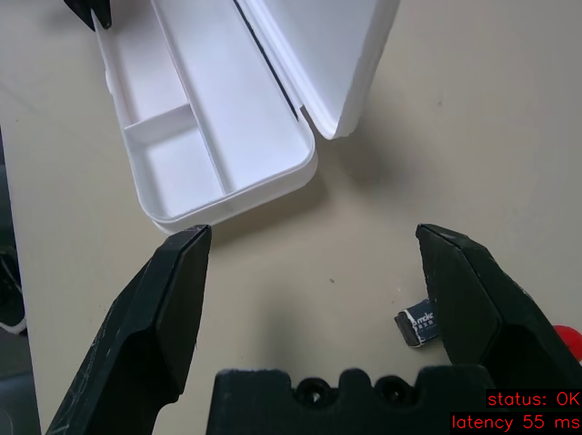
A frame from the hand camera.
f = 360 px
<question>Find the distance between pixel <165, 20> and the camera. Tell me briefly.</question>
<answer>Pixel <165, 20> lies at roughly 0.250 meters from the camera.</answer>
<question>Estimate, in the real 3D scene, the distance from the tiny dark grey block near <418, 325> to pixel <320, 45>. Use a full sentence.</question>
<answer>The real-world distance between the tiny dark grey block near <418, 325> and pixel <320, 45> is approximately 0.128 meters.</answer>
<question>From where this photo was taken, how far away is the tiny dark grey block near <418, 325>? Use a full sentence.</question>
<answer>By my estimate, the tiny dark grey block near <418, 325> is 0.147 meters from the camera.</answer>
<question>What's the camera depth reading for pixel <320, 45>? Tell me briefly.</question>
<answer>Pixel <320, 45> appears at a camera distance of 0.160 meters.</answer>
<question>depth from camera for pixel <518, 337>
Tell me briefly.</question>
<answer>Pixel <518, 337> appears at a camera distance of 0.075 meters.</answer>
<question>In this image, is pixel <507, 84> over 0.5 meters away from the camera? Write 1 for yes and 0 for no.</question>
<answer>0</answer>
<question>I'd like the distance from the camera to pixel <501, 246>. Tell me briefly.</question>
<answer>The range from the camera to pixel <501, 246> is 0.173 meters.</answer>
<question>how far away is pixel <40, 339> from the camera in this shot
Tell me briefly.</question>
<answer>The photo places pixel <40, 339> at a depth of 0.163 meters.</answer>
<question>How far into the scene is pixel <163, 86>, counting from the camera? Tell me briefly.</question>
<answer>Pixel <163, 86> appears at a camera distance of 0.226 meters.</answer>
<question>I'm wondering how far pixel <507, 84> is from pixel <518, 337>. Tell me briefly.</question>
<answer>From pixel <518, 337> to pixel <507, 84> it is 0.195 meters.</answer>
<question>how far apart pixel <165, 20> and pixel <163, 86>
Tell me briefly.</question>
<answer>The distance of pixel <165, 20> from pixel <163, 86> is about 0.061 meters.</answer>
